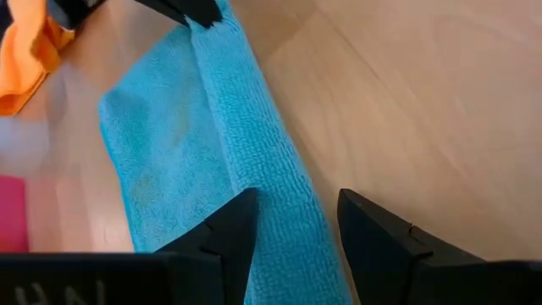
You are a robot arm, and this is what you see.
If a curtain were drawn across the photo starting from the right edge, would the cloth located at (35, 39) be hidden before the centre is?
=> no
Seen through the back of a slide of this image, which side holds the cloth located at (35, 39), right or left?
=> right
